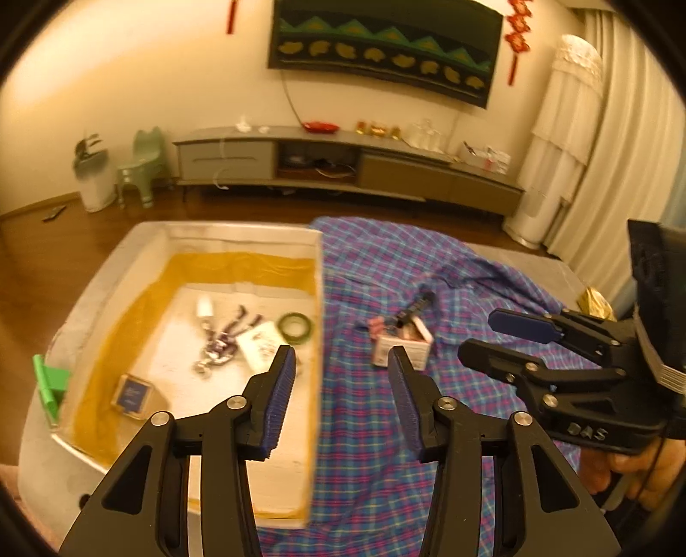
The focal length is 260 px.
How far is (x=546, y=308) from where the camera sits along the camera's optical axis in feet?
1.381

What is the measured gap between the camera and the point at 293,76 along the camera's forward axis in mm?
1246

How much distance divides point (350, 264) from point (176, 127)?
1.814 meters

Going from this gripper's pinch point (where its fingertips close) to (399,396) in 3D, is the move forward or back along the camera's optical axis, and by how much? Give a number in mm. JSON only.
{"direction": "back", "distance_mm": 36}

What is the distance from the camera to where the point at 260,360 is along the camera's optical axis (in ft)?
0.935

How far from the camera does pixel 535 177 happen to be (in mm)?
1351

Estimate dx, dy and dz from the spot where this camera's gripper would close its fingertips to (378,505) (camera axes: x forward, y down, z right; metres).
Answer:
(0.048, 0.169, 0.037)

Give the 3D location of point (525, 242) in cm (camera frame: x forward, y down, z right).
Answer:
(163.6, -31.9, 142.7)

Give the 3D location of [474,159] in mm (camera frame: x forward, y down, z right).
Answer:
(1511, -865, 938)

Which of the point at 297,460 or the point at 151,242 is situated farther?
the point at 151,242

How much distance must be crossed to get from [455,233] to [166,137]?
213.7 centimetres

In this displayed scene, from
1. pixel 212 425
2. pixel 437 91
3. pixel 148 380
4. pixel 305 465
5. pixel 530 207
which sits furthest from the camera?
pixel 530 207

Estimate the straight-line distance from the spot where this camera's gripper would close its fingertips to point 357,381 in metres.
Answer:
0.199

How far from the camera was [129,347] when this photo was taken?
231mm

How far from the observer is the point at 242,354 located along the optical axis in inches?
12.34

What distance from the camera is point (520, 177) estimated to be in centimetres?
150.1

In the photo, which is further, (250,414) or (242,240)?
(242,240)

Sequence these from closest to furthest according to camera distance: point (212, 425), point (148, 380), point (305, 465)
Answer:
1. point (212, 425)
2. point (305, 465)
3. point (148, 380)

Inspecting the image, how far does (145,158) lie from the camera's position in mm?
1310

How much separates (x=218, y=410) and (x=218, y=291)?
13.51 inches

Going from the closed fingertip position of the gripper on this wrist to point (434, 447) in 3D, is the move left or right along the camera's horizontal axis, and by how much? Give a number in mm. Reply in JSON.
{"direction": "right", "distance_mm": 28}

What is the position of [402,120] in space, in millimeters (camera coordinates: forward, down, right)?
(1480, -1089, 422)

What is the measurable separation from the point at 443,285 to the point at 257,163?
1303mm

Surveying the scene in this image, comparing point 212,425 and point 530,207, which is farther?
point 530,207

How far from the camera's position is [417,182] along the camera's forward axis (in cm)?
142.2

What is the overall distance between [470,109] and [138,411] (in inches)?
83.43

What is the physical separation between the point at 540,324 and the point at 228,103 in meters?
1.888
